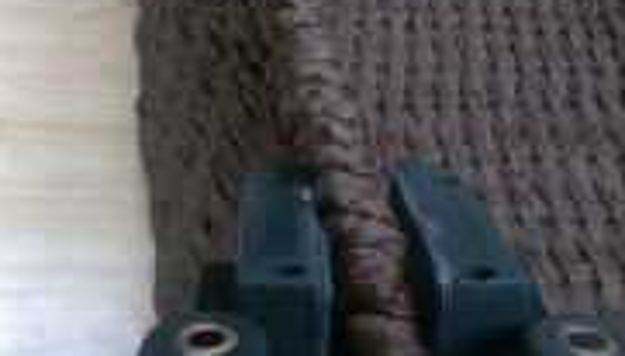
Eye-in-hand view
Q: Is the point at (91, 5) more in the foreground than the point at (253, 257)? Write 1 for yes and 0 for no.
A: 0
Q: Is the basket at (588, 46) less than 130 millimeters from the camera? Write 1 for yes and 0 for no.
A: 0
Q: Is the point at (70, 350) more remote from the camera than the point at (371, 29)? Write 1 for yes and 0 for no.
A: 0
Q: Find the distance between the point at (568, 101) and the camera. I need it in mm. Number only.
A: 290
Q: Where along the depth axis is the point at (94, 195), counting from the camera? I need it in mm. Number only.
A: 234
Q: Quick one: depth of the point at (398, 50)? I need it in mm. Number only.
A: 289
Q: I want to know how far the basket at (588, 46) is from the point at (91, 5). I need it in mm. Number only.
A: 201
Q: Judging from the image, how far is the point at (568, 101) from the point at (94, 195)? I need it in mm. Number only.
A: 178
